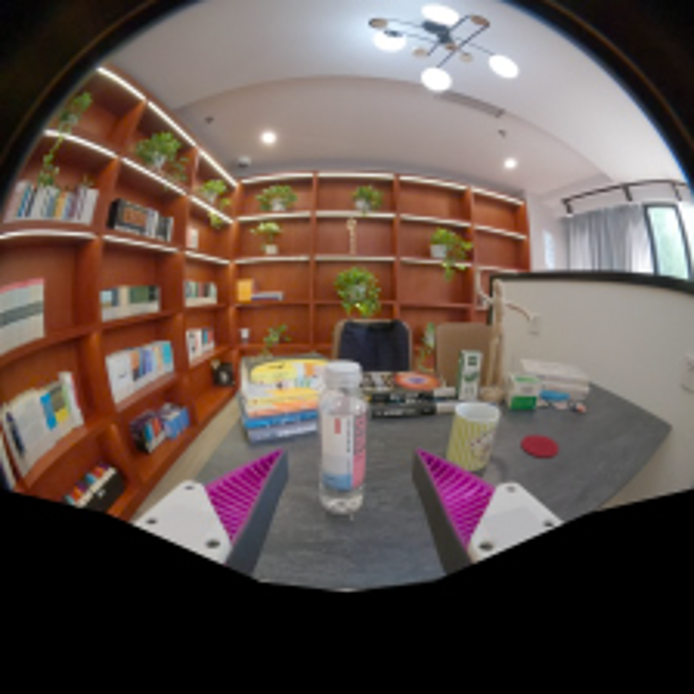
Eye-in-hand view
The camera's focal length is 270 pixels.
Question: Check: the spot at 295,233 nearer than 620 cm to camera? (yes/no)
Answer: Yes.

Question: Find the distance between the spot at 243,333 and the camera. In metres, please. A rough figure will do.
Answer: Approximately 2.77 m.

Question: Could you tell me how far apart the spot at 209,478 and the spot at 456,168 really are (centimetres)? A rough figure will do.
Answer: Approximately 315 cm.

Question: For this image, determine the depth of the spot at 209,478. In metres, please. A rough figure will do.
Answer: Approximately 0.35 m.

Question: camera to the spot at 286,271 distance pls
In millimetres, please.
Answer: Approximately 2682 mm.

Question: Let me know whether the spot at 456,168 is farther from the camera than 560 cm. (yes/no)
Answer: No.

